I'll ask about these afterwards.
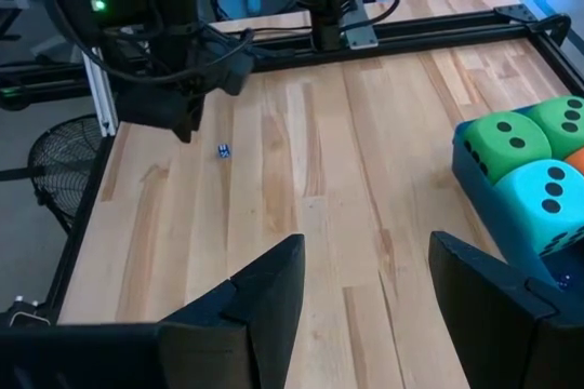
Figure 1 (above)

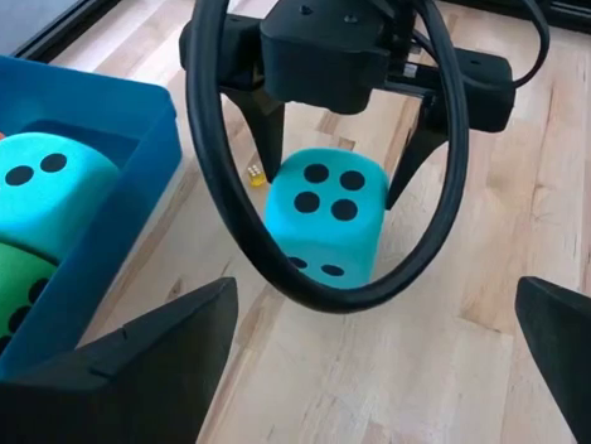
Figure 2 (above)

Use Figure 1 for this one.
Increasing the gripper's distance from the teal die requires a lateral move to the left.
